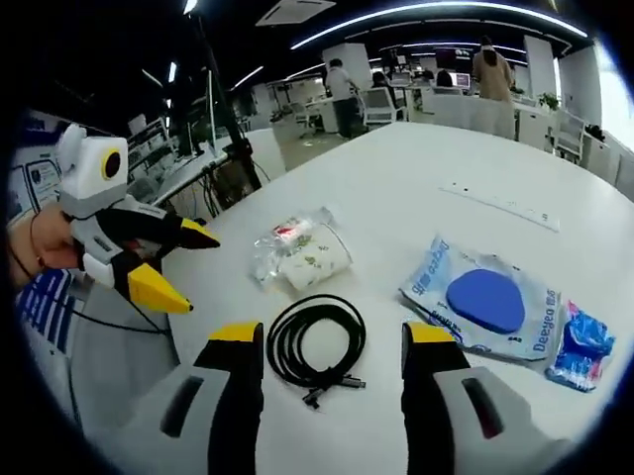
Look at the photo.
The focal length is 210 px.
Okay, the spot at pixel (x=344, y=185) versus the cup: which one's closer to the camera?
=> cup
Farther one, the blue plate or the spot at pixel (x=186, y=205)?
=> Not visible
how far is the spot at pixel (x=438, y=85) from the spot at pixel (x=286, y=105) in real life
In m, please. Leave out the unit.
=> 4.102
Who's farther from the camera here, the strip or the spot at pixel (x=415, y=154)?
=> spot at pixel (x=415, y=154)
